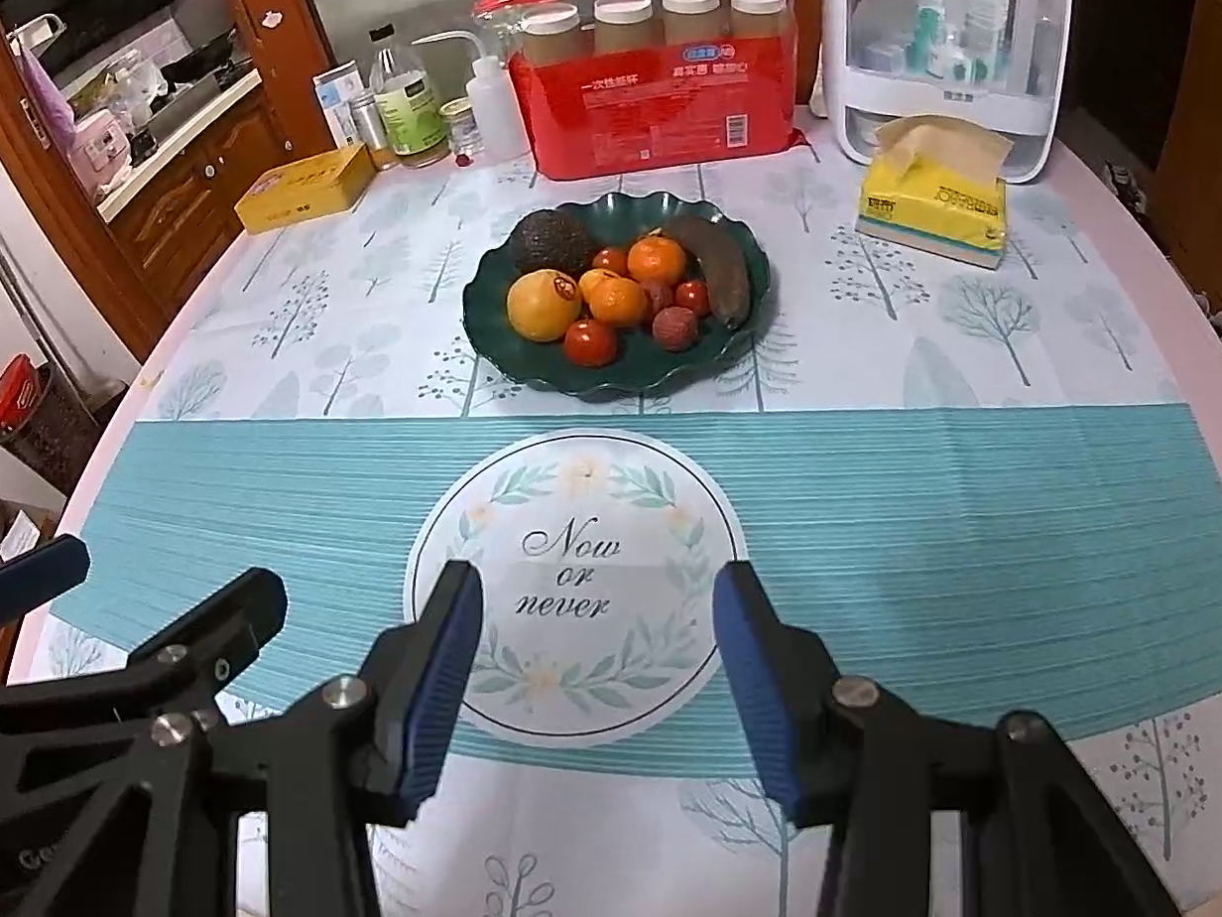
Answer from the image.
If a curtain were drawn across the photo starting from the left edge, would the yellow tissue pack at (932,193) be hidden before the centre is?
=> no
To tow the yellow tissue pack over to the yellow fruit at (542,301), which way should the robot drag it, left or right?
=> left
